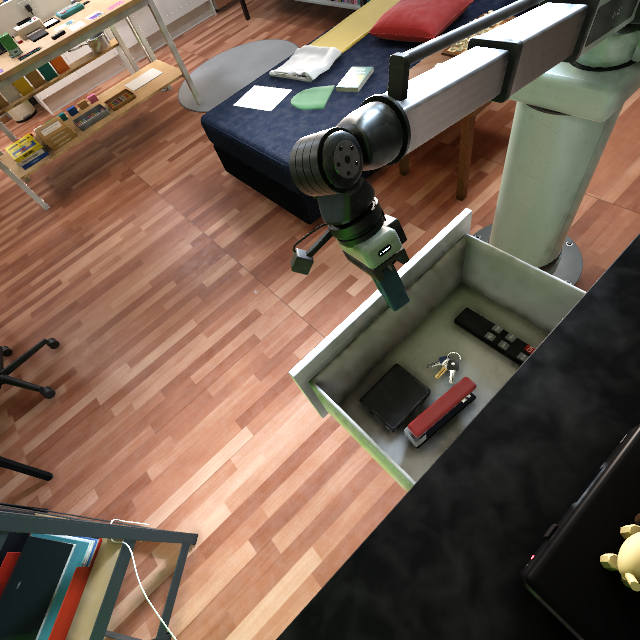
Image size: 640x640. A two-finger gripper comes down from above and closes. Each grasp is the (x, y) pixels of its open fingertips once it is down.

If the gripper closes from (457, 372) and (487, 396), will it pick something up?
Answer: No

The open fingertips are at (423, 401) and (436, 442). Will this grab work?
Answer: Yes

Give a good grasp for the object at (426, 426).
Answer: [[423, 401], [451, 429]]

